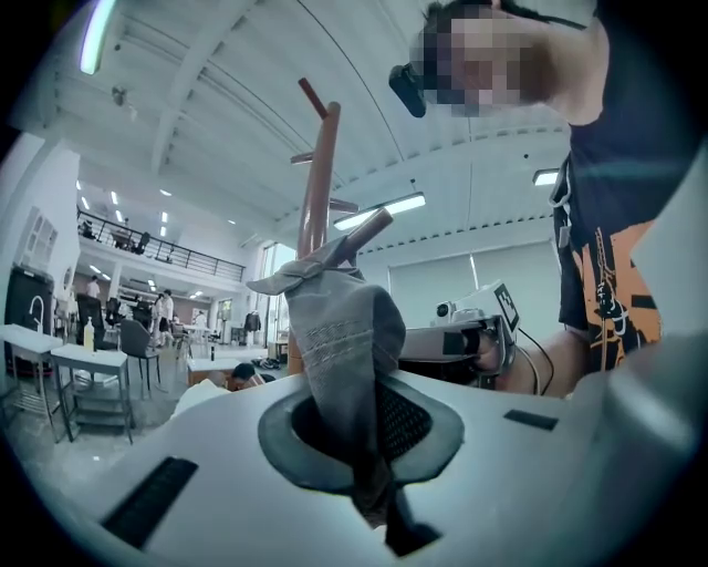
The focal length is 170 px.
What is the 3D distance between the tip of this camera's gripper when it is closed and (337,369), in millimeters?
35

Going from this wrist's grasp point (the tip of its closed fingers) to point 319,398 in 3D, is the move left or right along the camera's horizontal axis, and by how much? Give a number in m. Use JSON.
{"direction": "left", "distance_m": 0.027}

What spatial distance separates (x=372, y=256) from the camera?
3.969m

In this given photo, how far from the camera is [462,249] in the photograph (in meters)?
3.038

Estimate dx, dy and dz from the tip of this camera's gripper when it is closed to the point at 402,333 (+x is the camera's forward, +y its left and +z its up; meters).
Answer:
(-0.006, -0.022, 0.020)

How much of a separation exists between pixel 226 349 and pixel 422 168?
5872 mm

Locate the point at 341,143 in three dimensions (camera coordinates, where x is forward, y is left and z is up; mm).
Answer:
(1431, 152, 1436)

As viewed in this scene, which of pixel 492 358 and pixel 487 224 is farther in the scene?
pixel 487 224

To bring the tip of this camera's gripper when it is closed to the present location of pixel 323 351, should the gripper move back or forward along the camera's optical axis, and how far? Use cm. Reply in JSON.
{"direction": "back", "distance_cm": 2.7}

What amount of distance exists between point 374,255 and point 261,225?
250.2 cm

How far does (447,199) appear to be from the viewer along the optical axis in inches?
86.15

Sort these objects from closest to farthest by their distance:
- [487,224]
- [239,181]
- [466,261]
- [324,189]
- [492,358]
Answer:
1. [492,358]
2. [324,189]
3. [239,181]
4. [487,224]
5. [466,261]

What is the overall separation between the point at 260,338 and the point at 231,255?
107.14 inches

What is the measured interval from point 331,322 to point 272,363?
4.248 m

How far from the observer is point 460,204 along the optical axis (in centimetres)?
224.0

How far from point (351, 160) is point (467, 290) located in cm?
313.3

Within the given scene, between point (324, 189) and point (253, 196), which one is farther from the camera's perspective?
point (253, 196)

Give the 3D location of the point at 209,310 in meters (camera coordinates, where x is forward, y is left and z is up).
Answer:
(4.263, 4.626, -0.891)

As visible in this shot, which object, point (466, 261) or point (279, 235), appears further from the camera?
point (466, 261)

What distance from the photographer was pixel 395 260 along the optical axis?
370.4 centimetres

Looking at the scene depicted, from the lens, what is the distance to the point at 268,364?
129.55 inches

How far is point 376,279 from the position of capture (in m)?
3.878

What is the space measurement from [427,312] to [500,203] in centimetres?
247.3

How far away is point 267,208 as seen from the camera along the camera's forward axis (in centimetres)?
234.4

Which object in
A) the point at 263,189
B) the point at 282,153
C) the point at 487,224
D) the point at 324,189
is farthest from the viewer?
the point at 487,224

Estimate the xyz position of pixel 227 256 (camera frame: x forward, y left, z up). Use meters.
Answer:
(4.375, 3.954, 0.804)

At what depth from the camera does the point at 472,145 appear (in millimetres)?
1268
